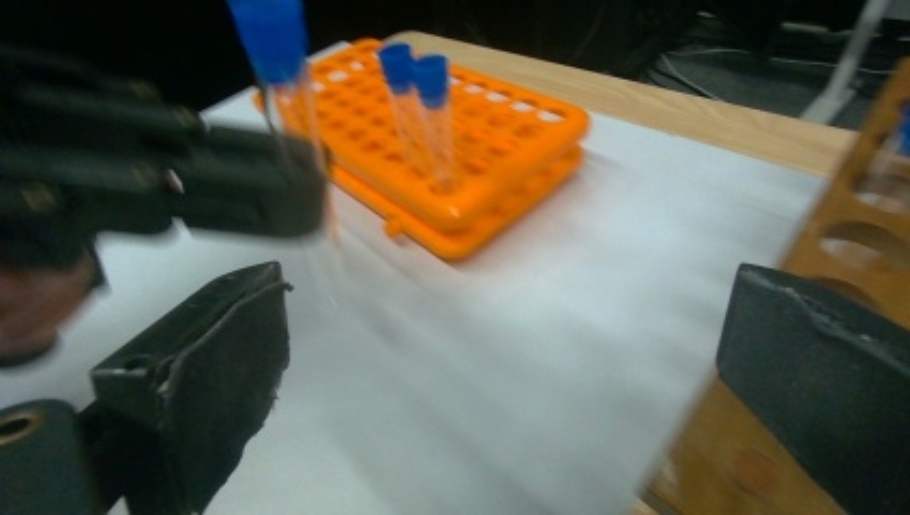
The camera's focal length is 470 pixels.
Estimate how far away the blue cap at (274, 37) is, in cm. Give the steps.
Actual size ≈ 1.5 cm
Edge pixels: (244, 43), (305, 33)
Size in pixels = √((305 - 244)² + (43 - 33)²) = 62 px
Distance = focal length × actual size / size in pixels = 470 × 1.5 / 62 = 11.4 cm
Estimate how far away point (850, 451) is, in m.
0.063
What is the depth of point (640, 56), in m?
1.580
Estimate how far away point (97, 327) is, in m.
0.281
